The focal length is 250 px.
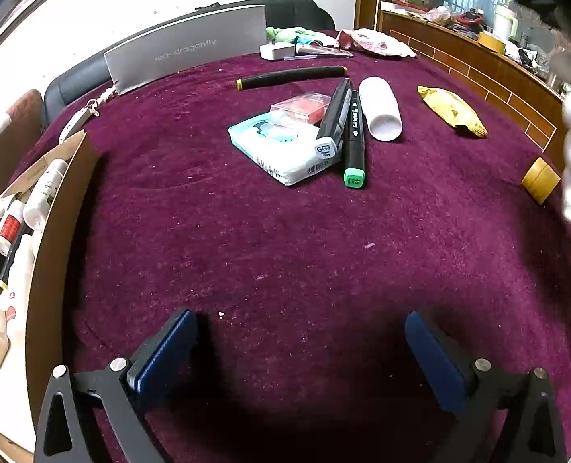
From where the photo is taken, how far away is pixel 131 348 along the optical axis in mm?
100

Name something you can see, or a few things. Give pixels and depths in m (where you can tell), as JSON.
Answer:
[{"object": "tissue pack", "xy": [278, 147], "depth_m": 0.153}, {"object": "cardboard box", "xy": [54, 227]}, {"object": "white tube", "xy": [380, 108], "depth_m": 0.171}, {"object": "yellow packet", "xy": [453, 111], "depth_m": 0.195}, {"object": "yellow tape roll", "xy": [539, 179]}, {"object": "clear case", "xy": [300, 107]}]

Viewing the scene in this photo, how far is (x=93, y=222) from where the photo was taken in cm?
15.3

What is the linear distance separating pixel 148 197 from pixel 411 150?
0.211 meters

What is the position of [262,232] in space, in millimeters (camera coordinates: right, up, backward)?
(-13, -1, -138)

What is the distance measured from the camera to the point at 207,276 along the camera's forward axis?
12.4 cm

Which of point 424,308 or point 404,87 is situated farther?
point 404,87

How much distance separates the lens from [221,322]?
0.109 m

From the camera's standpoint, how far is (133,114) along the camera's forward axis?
10.17 inches

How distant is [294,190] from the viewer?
6.11 inches

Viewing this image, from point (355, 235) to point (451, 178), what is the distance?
0.105 metres

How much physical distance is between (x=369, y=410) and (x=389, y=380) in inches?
0.66

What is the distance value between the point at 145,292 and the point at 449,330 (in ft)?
0.538

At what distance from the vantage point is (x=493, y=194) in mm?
151

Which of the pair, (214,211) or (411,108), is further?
(411,108)

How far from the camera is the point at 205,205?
153mm

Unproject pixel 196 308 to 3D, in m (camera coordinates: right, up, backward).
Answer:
(-0.045, -0.038, -0.114)
